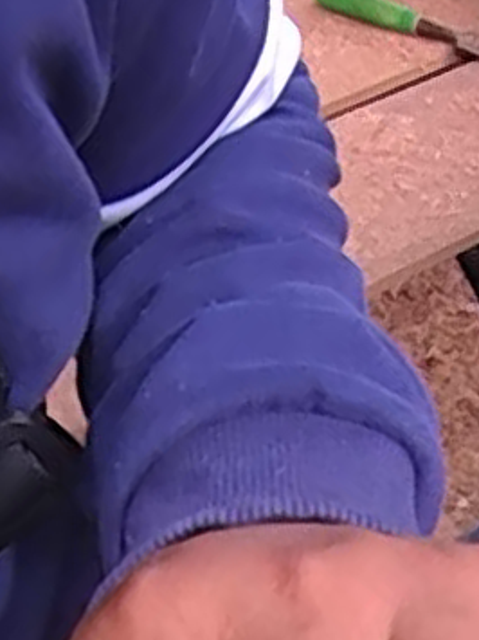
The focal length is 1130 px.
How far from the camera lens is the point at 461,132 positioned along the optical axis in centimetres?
86.9

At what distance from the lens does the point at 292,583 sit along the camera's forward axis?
0.166 metres

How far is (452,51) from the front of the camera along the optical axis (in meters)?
0.970

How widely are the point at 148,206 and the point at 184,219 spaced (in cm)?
1.8

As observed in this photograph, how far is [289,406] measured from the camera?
25.7 cm

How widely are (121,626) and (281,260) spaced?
170mm

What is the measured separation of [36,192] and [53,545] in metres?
0.101

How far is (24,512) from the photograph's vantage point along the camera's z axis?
259 millimetres

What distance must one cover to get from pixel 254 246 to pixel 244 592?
0.549ft

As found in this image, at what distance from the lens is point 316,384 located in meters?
0.260

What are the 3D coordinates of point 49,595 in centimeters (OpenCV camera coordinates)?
(-4.7, 6.8, 28.4)

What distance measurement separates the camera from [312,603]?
163 mm

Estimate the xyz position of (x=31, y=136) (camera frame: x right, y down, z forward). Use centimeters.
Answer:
(-4.0, -3.6, 22.2)

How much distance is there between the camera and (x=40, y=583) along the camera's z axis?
0.285 meters

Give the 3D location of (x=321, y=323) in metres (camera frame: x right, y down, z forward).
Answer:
(0.021, 0.001, 0.281)

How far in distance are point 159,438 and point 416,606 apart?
0.335ft

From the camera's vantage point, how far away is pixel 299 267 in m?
0.319

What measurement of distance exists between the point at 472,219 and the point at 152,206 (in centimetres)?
48.8
